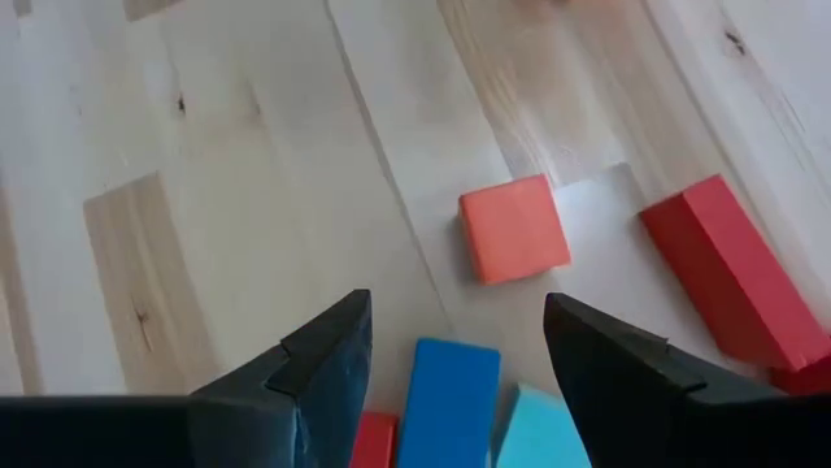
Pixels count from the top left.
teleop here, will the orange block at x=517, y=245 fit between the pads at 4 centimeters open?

Yes

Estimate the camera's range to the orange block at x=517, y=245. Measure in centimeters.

Looks like 13.3 centimeters.

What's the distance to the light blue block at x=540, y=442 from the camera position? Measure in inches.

5.4 inches from the camera.

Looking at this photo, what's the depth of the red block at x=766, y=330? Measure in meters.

Roughly 0.123 meters from the viewpoint.

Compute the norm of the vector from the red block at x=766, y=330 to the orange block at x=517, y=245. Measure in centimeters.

Around 7.7 centimeters, point to point.

